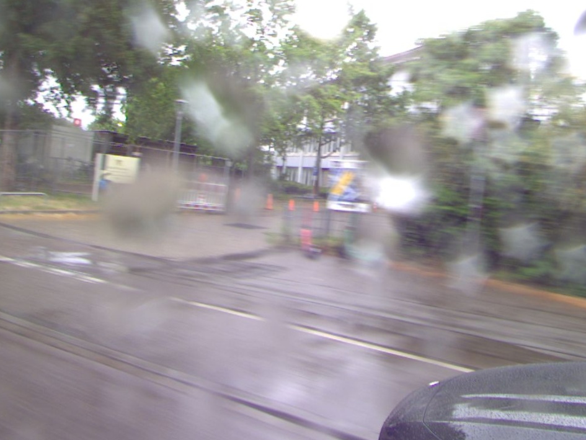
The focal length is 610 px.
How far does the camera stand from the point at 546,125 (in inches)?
477

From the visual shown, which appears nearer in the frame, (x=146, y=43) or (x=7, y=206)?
(x=7, y=206)

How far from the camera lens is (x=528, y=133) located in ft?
36.5

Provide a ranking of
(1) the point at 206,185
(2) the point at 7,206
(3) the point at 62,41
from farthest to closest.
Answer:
1. (1) the point at 206,185
2. (2) the point at 7,206
3. (3) the point at 62,41

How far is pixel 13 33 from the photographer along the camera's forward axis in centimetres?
1731

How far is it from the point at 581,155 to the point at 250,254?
21.6 ft

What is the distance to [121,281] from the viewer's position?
8673 mm

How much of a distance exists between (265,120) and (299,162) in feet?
109

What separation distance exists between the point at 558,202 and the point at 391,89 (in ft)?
105

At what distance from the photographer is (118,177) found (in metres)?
20.2

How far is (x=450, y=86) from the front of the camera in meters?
12.5

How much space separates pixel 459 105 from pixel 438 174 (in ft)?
5.16

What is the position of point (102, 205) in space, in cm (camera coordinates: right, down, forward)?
(-570, -42, 1859)

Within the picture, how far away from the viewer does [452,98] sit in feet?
40.9

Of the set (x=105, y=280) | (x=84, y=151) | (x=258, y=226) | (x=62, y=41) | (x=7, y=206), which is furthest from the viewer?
(x=84, y=151)

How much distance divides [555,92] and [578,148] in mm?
1208

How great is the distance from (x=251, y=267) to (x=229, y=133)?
75.4 ft

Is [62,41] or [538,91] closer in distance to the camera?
[538,91]

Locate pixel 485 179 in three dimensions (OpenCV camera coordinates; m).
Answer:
(3.51, -0.71, 10.97)

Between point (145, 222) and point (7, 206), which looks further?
point (145, 222)

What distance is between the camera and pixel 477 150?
11351 mm

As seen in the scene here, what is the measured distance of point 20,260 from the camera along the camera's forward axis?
9.75 meters

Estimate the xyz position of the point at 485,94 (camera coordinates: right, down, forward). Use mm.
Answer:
(3901, -2457, 12180)
